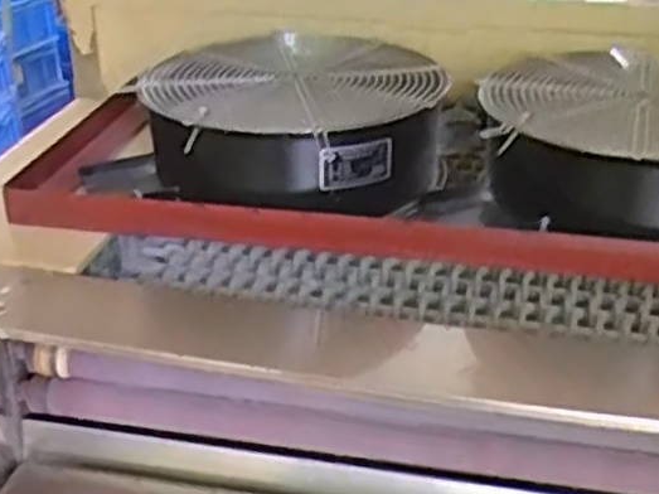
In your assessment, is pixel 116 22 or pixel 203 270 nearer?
pixel 203 270

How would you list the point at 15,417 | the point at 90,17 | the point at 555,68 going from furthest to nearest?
the point at 90,17 → the point at 555,68 → the point at 15,417

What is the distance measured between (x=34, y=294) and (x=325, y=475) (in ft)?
1.025

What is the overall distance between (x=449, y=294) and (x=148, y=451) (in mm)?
337

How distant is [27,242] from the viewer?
3.026 feet

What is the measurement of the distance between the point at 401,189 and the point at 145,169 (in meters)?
0.283

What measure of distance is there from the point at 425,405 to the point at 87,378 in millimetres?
289

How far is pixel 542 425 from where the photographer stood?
71.5cm

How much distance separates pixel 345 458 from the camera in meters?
0.768

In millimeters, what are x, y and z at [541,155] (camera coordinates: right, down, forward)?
(198, -86, 872)

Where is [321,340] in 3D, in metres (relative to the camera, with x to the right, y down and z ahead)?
(-0.007, 0.091, 0.898)

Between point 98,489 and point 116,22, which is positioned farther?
point 116,22

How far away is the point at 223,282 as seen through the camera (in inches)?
37.57

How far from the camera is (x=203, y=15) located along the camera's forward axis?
3.985 feet

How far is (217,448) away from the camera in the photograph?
0.784 meters

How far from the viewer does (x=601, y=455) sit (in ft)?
2.354

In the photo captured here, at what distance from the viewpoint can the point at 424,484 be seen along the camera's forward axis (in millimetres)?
759

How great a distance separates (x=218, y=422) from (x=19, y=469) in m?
0.182

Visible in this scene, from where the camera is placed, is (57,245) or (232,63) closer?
(57,245)

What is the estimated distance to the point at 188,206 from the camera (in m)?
0.890

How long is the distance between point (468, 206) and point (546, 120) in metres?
0.124

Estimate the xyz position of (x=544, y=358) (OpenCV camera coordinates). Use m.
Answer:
(0.201, 0.104, 0.868)

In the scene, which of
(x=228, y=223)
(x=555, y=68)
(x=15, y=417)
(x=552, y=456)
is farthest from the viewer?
(x=555, y=68)
